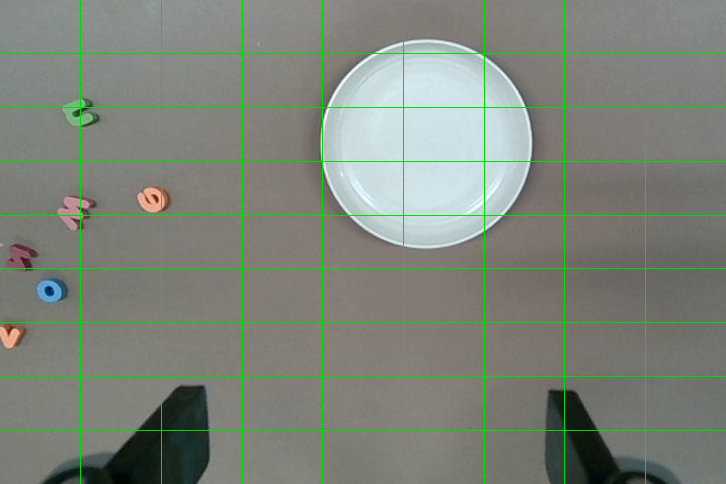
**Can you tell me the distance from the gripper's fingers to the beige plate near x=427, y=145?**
41.4 cm

